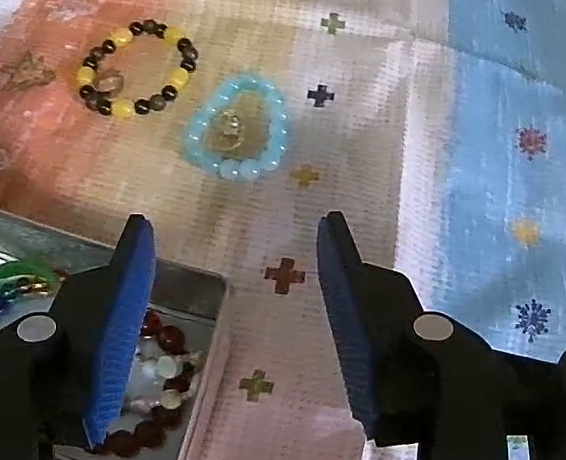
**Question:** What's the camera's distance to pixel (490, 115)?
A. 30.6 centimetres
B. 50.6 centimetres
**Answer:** A. 30.6 centimetres

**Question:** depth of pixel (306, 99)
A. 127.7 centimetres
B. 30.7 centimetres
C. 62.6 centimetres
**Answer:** B. 30.7 centimetres

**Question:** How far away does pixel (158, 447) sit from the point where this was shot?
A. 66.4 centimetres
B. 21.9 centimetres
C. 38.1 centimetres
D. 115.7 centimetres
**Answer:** B. 21.9 centimetres

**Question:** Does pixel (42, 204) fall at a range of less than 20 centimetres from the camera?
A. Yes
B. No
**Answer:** B. No

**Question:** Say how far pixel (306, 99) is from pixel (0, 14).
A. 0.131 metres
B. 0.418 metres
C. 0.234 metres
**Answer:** C. 0.234 metres

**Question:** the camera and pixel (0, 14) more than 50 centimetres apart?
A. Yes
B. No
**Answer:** B. No

